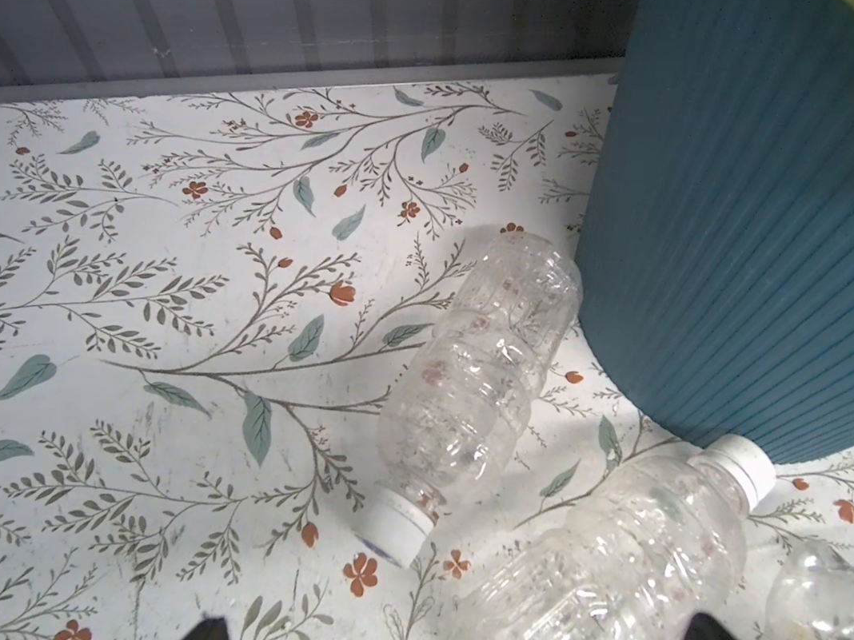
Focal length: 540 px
(1) 7 centimetres of clearance, enough for the white cap @ (x=396, y=524)? Write 1 for yes and 0 for no.
Solution: 1
(2) From where this photo was taken, how far away is the white cap @ (x=396, y=524)? A rough figure will do. Tell me briefly.
Solution: The white cap @ (x=396, y=524) sits about 22 centimetres away.
